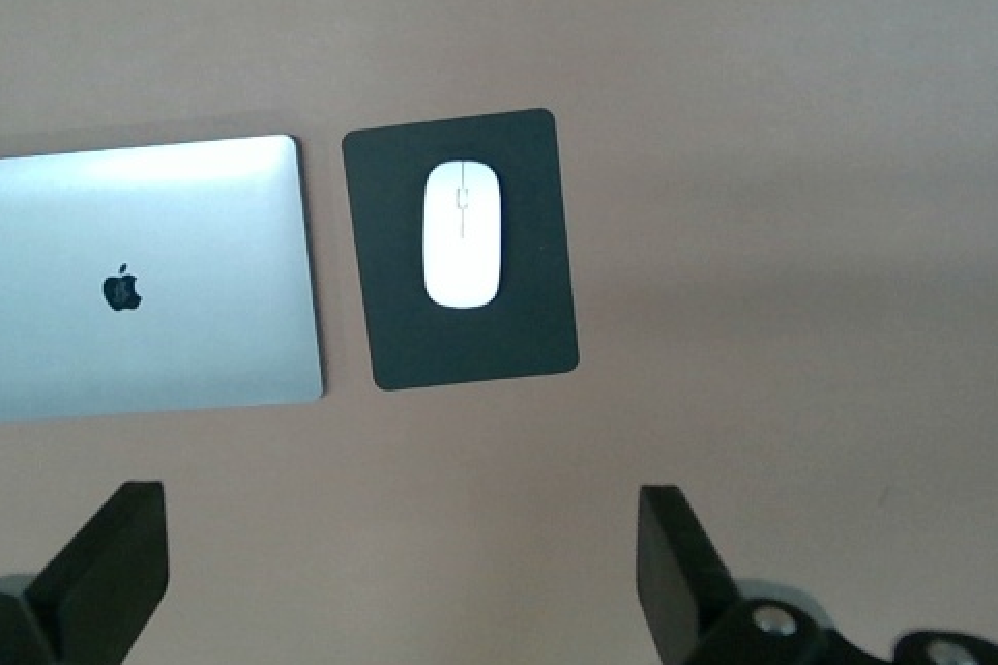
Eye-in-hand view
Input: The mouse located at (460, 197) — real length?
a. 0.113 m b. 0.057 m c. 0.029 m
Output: a. 0.113 m
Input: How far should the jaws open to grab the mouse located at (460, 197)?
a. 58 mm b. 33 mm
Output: a. 58 mm
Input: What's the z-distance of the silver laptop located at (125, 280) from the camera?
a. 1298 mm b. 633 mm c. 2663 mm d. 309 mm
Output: b. 633 mm
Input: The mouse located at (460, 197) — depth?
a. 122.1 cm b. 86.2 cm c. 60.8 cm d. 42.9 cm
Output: c. 60.8 cm
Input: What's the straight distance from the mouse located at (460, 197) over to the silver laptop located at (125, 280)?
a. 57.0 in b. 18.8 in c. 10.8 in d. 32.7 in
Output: c. 10.8 in
